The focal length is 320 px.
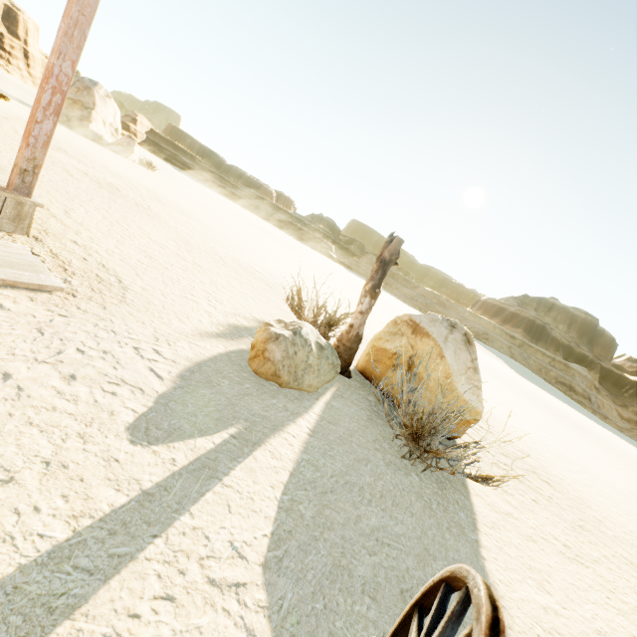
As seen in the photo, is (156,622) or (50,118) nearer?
(156,622)

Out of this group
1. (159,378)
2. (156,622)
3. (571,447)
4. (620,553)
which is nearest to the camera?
(156,622)

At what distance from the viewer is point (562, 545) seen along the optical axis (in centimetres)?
384

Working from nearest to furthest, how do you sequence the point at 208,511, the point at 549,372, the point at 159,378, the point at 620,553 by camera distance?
the point at 208,511
the point at 159,378
the point at 620,553
the point at 549,372

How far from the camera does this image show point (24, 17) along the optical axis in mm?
70688

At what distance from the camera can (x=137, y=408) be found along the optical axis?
2221mm

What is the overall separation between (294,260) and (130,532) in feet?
70.9

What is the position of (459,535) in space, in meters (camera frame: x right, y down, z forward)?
(1.28, 1.97, 2.89)

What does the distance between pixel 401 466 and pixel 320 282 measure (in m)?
15.2

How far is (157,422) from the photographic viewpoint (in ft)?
7.23

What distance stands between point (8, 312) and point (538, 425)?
1537cm

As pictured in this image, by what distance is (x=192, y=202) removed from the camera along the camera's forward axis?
826 inches

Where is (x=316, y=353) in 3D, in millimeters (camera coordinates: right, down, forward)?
(-31, 438, 3945)

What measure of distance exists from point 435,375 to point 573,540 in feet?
8.67

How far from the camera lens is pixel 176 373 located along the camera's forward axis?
2.84m

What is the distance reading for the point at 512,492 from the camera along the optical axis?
4.54 m

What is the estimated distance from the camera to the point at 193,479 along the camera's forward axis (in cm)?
195

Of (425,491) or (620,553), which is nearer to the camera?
(425,491)

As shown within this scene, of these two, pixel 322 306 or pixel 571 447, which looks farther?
pixel 571 447

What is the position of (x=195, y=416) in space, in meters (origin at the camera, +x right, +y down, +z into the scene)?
(-0.95, 0.76, 2.46)

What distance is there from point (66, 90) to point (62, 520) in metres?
4.11

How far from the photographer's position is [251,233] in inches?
949

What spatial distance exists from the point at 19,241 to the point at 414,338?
5.25 metres
